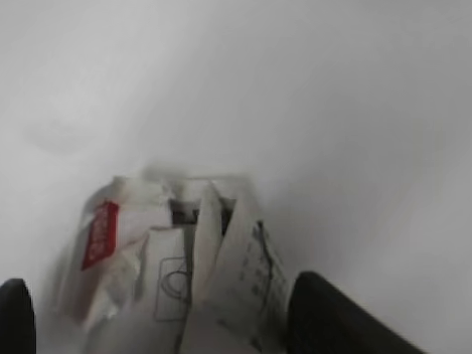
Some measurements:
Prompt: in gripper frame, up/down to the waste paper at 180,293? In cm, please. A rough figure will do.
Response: up by 1 centimetre

